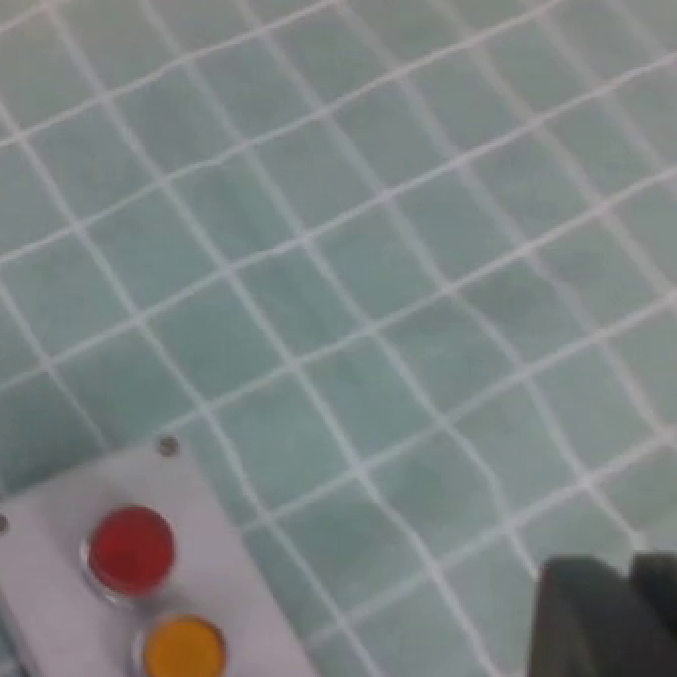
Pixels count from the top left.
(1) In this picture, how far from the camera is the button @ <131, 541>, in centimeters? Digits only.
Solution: 34.4
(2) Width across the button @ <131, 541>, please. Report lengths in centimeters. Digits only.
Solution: 2.5
